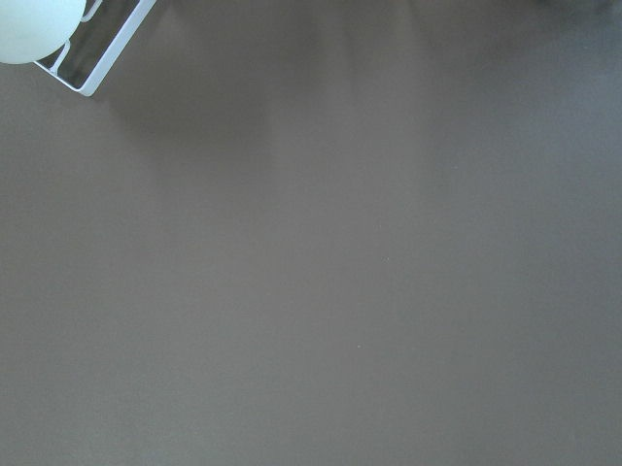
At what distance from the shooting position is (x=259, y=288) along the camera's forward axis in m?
0.322

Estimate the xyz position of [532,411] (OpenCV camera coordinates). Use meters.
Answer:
(0.157, 0.125, 0.320)

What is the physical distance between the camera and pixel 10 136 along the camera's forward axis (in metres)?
0.322

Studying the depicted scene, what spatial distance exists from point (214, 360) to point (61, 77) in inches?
8.89

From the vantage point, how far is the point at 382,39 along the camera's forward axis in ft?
1.031

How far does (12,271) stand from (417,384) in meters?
0.302

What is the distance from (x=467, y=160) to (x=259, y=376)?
21.2 centimetres

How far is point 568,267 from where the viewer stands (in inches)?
12.47

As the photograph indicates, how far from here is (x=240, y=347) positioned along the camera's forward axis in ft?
1.062

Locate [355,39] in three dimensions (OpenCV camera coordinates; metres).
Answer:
(0.030, -0.137, 0.315)

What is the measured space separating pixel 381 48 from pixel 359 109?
0.045 metres

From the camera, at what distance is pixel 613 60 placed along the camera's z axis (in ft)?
1.022

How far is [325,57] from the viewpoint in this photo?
316 mm

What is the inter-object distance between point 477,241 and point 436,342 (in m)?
0.077

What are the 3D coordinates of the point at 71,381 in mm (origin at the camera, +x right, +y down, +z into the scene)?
(-174, 106, 327)

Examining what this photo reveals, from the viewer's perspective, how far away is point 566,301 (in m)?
0.317

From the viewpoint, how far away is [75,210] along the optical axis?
1.059 feet

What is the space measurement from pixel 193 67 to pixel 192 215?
10.4 cm
